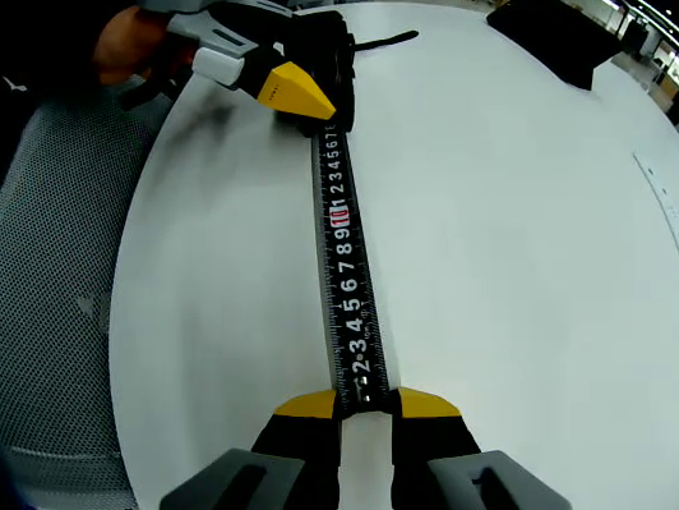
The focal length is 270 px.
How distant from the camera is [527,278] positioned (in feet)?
0.444

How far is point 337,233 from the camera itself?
13.6 centimetres

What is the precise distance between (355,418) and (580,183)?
0.790 feet

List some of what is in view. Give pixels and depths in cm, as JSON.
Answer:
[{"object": "numbered blade", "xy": [343, 252], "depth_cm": 13.1}, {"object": "case", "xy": [331, 53], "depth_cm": 14.7}]

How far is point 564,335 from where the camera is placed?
11.9 cm

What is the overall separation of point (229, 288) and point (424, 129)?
0.178 metres

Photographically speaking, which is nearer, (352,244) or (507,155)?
(352,244)

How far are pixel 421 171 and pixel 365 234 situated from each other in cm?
6.1

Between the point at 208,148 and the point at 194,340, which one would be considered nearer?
the point at 194,340

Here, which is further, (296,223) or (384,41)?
(384,41)

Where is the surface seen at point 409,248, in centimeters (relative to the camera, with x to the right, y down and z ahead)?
(4.0, -0.4, 15.1)

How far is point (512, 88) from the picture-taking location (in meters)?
0.195

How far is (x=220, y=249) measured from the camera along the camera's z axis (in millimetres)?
166

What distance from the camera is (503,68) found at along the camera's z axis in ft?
0.686

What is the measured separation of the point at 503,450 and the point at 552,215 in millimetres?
159

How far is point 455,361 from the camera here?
126 mm

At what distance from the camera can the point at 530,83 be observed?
0.198 meters

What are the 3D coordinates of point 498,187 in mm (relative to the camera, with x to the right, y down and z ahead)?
(109, -47, 160)
